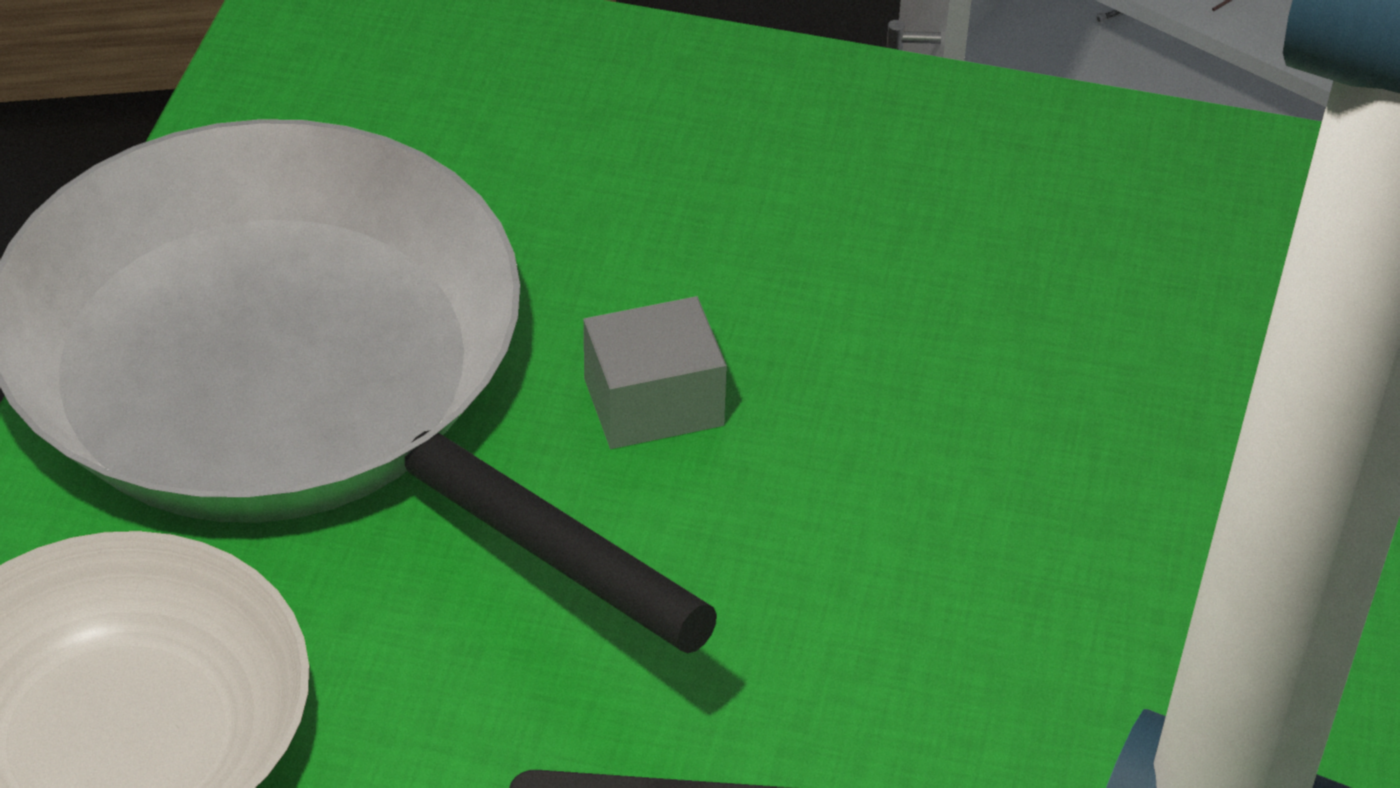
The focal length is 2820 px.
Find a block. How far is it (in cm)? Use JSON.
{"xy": [654, 372], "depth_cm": 125.4}
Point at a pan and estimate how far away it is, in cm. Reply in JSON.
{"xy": [285, 338], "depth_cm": 131.5}
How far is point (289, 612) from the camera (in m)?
1.17
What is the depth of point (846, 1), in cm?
269.6
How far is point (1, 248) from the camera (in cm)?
244.5
